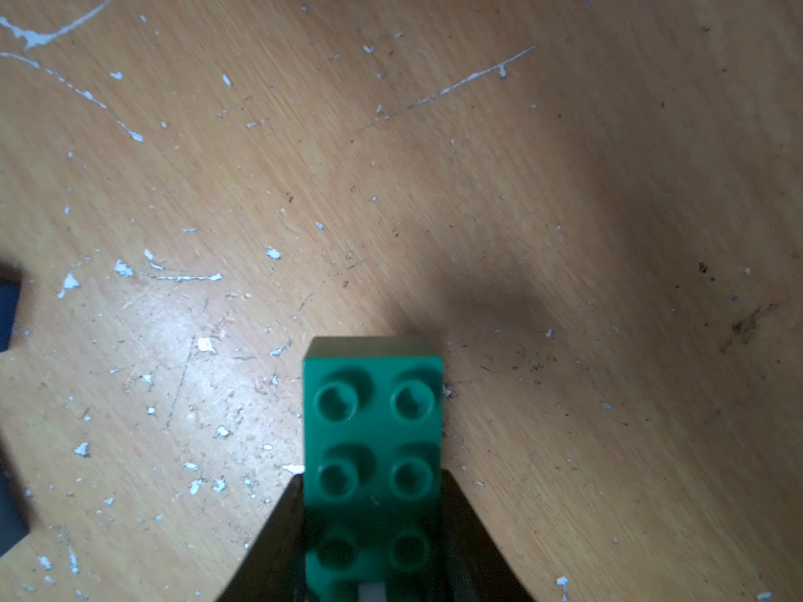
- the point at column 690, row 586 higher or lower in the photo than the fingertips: lower
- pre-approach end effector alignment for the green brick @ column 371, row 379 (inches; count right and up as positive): [+0.1, +1.5]
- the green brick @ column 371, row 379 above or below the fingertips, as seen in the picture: above
